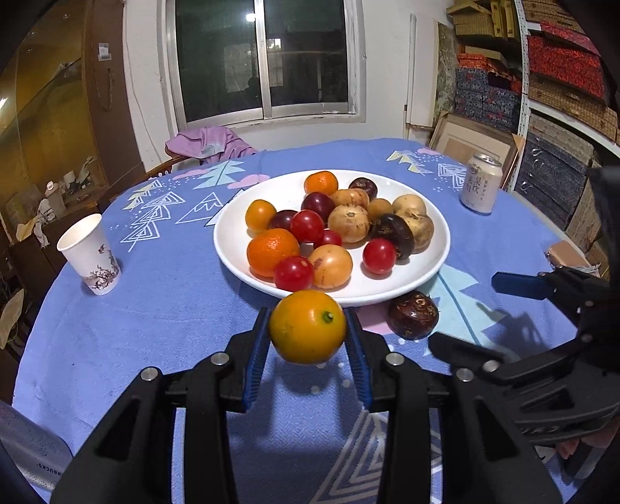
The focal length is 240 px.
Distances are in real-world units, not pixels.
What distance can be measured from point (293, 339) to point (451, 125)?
63.16 inches

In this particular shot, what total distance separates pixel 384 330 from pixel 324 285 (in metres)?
0.062

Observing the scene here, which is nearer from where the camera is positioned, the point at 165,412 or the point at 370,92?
the point at 165,412

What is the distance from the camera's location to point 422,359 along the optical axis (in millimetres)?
155

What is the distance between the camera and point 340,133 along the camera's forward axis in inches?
51.36

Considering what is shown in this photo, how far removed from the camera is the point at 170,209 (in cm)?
36.9

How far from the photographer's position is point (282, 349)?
102mm

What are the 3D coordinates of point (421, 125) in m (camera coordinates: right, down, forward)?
(0.765, -0.868, 1.286)

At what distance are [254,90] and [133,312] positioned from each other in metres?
1.422

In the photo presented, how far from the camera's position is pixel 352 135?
1322 mm

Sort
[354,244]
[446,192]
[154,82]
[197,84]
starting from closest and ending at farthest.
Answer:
[354,244] → [446,192] → [154,82] → [197,84]

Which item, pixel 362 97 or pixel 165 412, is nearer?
pixel 165 412

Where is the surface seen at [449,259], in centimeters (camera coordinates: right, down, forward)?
(16.2, 0.5, 23.7)

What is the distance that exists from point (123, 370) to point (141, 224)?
28.0 cm

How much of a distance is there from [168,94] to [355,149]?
1.209 metres

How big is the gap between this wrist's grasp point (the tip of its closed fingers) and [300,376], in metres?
0.056

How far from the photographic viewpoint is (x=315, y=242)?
0.718ft

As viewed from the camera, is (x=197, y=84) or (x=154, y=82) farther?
(x=197, y=84)

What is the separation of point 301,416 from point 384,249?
0.147 m

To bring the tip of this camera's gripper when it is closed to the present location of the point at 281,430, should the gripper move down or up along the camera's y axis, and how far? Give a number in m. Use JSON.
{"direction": "down", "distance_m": 0.077}

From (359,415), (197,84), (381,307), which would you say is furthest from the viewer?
(197,84)

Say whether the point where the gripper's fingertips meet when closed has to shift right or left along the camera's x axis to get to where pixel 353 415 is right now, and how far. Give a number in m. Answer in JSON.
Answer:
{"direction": "right", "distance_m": 0.031}

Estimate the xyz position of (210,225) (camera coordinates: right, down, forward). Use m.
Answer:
(-0.134, -0.043, 0.313)

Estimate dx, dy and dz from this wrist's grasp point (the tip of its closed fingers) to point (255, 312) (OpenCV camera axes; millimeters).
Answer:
(-43, 14, 67)

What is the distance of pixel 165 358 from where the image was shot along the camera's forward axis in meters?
0.160

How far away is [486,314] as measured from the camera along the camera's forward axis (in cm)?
17.4

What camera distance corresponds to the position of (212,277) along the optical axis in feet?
0.767
